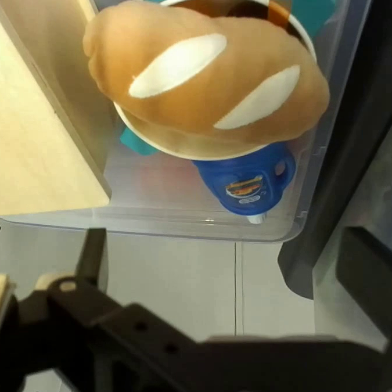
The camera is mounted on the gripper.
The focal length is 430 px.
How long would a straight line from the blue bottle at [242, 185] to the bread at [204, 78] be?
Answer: about 16.4cm
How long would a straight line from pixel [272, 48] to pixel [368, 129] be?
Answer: about 24.2cm
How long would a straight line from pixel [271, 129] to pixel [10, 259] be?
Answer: about 130.3cm
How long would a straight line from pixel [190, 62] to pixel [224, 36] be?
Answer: about 2.3cm
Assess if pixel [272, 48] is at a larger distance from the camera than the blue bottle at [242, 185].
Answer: no
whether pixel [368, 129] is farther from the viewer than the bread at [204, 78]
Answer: yes
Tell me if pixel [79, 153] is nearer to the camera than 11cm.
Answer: no
